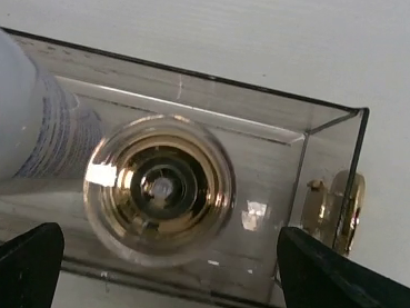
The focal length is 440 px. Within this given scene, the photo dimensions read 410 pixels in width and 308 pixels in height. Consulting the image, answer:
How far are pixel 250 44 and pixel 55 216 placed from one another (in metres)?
0.129

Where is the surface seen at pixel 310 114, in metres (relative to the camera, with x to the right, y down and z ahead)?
(0.050, -0.018, 0.209)

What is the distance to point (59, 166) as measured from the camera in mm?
126

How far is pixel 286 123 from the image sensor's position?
21.6 centimetres

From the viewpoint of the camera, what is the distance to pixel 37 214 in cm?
20.8

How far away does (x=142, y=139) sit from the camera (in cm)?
12.3

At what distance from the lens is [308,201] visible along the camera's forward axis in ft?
0.613

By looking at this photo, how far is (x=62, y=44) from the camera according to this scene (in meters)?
0.213

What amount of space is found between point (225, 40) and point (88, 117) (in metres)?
0.095

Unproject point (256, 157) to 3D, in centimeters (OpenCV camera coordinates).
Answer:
(2.5, 0.2, 21.6)

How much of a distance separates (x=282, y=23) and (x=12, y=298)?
178mm

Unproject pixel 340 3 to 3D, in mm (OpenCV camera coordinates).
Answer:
(68, -76, 226)

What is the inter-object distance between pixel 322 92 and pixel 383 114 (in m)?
0.033

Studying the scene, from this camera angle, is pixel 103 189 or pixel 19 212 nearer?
pixel 103 189

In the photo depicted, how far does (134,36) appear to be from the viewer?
0.219m

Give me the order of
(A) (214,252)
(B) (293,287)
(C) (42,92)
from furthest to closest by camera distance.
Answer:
1. (A) (214,252)
2. (B) (293,287)
3. (C) (42,92)

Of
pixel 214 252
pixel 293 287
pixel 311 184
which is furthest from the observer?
pixel 214 252

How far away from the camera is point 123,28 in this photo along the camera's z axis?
0.717 ft

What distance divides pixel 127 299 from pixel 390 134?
155 mm

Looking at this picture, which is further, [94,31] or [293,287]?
[94,31]

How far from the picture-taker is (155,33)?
0.219 m

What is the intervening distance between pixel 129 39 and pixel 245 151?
0.263 feet
